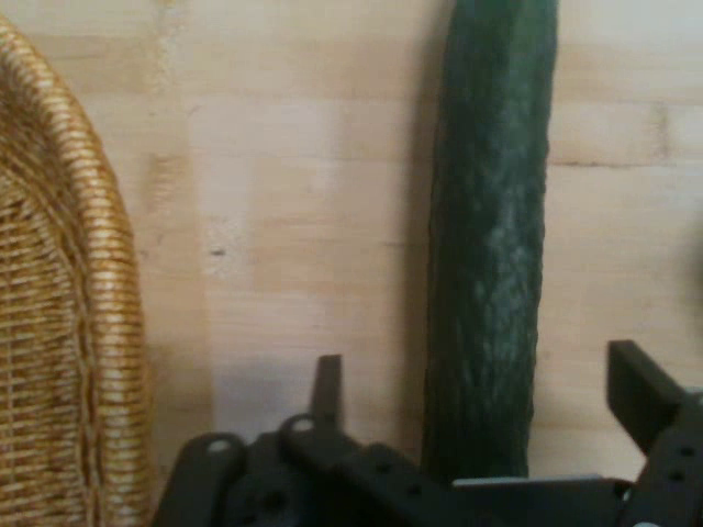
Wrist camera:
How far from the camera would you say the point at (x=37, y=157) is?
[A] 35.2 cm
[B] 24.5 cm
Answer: B
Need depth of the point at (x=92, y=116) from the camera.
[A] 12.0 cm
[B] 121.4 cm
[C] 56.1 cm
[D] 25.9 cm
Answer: D
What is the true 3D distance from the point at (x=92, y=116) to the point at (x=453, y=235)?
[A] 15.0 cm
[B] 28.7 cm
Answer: A
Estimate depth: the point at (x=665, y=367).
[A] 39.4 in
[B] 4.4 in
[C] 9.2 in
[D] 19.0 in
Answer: C
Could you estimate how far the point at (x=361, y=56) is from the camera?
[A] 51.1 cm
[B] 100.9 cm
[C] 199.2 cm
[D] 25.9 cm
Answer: D
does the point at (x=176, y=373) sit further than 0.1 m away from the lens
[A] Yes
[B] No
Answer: A
